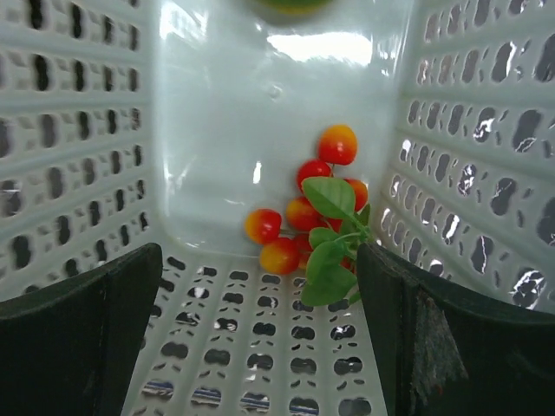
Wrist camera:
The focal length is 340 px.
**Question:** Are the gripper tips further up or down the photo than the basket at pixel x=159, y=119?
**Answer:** The gripper tips are further down in the photo.

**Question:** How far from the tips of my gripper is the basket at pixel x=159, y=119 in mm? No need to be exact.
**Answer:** Distance from the fingertips to the basket: 131 millimeters.

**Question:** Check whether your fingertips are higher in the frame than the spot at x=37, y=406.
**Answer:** Yes.

